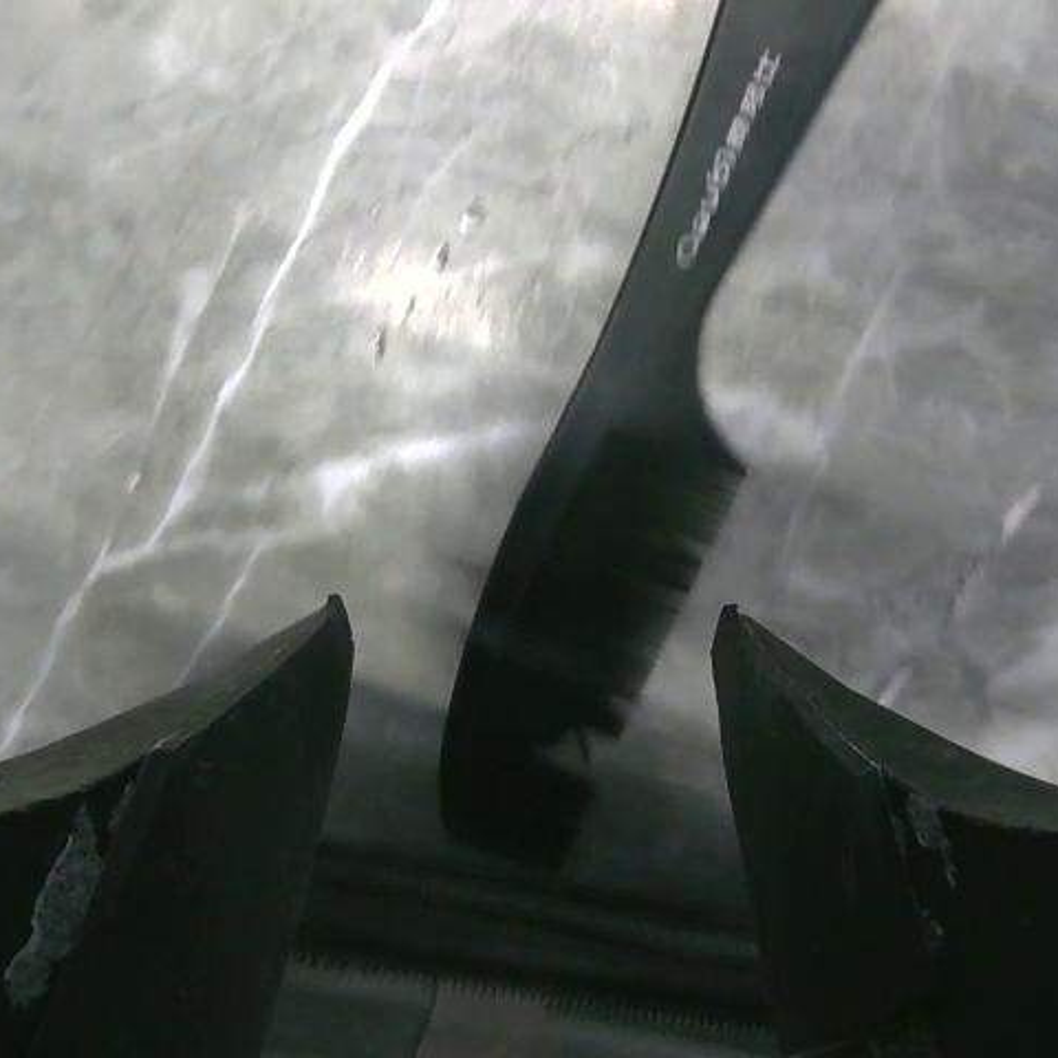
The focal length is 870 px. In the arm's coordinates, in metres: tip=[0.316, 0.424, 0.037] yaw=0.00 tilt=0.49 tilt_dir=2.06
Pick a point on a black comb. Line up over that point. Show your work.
Black comb: pixel (627, 497)
Spot straight below the gripper: (557, 576)
Error right in the picture ≈ 0.013 m
Error up in the picture ≈ 0.018 m
Picture right, in the arm's axes = (cos(yaw), sin(yaw)) = (cos(0.00), sin(0.00)) = (1.000, 0.000)
Picture up, in the arm's axes = (-sin(yaw), cos(yaw)) = (0.000, 1.000)
Move = error right × picture right + error up × picture up = 0.013 × (1.000, 0.000) + 0.018 × (0.000, 1.000) = (0.013, 0.018) m
Target = tip + move = (0.316, 0.424) + (0.013, 0.018) = (0.329, 0.442) m
Distance to move = √(0.013² + 0.018²) = 0.022 m
Lined up before moving (within 0.02 m)? 0.022 ≥ 0.02, so no
